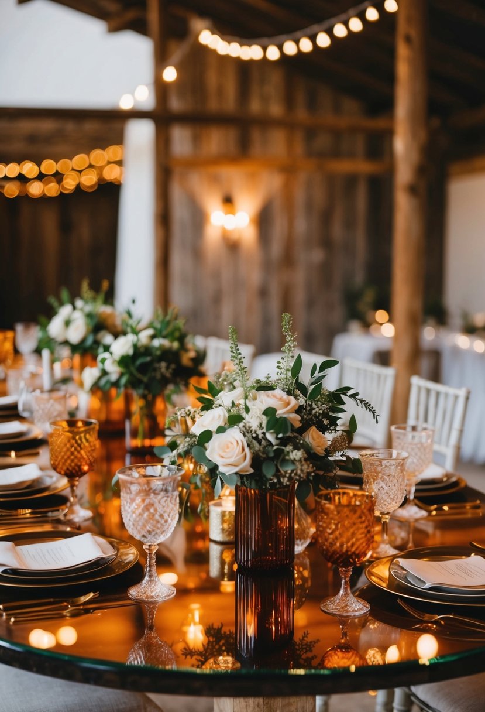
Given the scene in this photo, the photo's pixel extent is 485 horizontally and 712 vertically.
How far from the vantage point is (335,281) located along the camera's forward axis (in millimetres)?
8086

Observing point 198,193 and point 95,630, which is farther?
point 198,193

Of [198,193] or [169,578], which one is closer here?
[169,578]

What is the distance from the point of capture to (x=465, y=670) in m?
1.05

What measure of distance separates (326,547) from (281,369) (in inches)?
12.2

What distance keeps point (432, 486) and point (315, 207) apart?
21.0 feet

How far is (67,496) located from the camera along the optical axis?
180 centimetres

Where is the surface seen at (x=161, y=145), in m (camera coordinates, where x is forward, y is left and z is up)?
(5.82, 0.61, 1.58)

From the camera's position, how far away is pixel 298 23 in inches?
265

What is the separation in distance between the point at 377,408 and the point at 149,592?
1.88 meters

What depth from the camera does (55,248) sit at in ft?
24.1

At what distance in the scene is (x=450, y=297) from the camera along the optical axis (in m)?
8.28

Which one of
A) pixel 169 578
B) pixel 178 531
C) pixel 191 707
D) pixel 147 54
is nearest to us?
pixel 169 578

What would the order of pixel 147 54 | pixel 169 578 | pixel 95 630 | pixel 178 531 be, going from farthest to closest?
pixel 147 54, pixel 178 531, pixel 169 578, pixel 95 630

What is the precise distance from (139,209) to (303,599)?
20.3 feet

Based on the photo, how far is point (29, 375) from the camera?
2.43 meters

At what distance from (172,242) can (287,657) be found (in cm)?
682

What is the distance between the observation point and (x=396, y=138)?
514cm

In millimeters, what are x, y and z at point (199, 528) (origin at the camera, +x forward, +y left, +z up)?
(1634, 91, -364)

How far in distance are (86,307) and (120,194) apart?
4.99 m

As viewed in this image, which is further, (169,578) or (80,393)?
(80,393)

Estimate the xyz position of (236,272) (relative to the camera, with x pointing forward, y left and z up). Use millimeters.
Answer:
(7762, 59, 836)

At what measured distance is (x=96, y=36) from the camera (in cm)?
733
